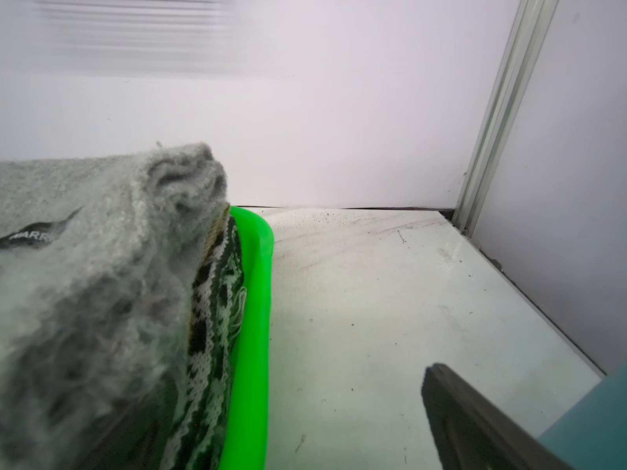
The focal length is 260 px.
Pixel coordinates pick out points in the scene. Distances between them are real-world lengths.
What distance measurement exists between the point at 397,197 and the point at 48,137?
0.61 metres

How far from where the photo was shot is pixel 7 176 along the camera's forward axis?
165 mm

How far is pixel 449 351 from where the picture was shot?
26.7cm

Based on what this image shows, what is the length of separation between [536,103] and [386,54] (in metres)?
0.22

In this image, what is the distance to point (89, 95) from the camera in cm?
38.5

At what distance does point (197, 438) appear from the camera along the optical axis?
0.10 meters

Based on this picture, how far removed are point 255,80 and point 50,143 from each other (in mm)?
360

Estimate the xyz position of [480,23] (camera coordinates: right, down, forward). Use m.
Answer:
(0.243, -0.288, 0.396)

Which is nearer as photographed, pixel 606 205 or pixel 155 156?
pixel 155 156

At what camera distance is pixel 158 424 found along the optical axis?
0.220 feet

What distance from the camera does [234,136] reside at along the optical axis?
0.44 metres

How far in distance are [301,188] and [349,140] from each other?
0.12 meters

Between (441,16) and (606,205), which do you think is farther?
(441,16)

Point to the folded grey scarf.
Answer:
[48, 285]

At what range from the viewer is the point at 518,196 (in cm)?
41.6

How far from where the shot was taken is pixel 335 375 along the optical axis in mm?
236

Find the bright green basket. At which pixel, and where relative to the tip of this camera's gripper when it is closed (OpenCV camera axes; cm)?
(255, 325), offset (-2.9, -0.1, 5.6)

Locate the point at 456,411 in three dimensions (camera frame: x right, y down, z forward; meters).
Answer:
(0.035, 0.041, 0.069)

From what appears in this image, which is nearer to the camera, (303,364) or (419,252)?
(303,364)
